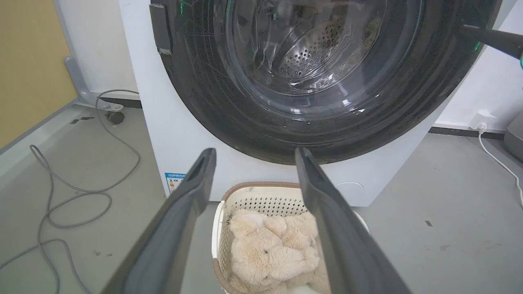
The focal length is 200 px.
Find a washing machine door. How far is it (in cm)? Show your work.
Position in the image: (196, 98)
Opposite edges: (171, 82), (459, 82)
Size in pixels = 459 - 171 = 288 px
Actual size ≈ 48.0 cm
Distance from the camera = focal length × actual size / size in pixels = 200 × 48.0 / 288 = 33.3 cm
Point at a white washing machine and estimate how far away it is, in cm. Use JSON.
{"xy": [171, 134], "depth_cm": 42.2}
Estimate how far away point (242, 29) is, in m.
0.327
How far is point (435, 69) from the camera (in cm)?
31.8
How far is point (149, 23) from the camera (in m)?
0.287
